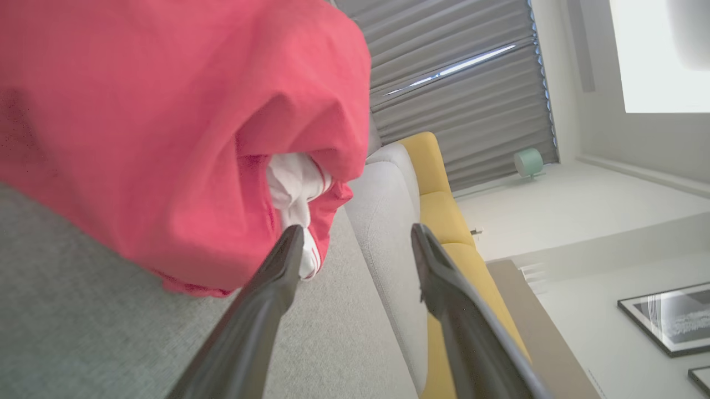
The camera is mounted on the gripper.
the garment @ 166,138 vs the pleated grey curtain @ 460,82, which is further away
pleated grey curtain
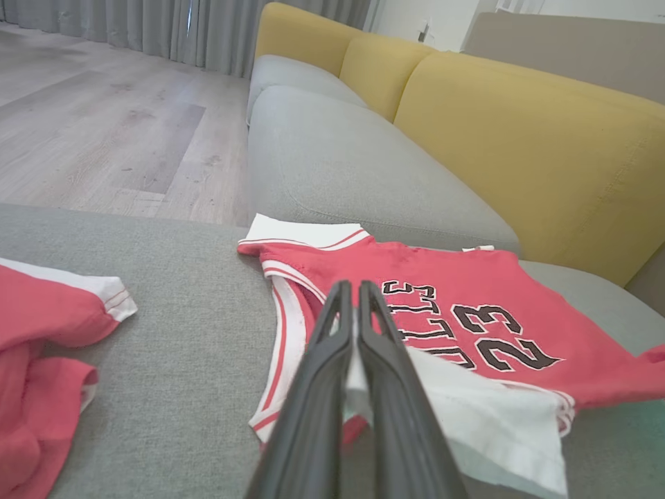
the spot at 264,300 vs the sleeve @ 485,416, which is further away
spot at 264,300
